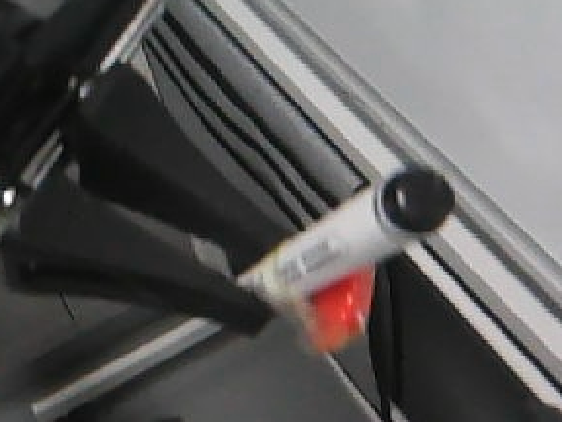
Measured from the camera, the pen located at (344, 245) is 21.4cm away.
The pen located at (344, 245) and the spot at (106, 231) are 6.5cm apart.
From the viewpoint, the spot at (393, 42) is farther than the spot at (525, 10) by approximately 10.7cm.
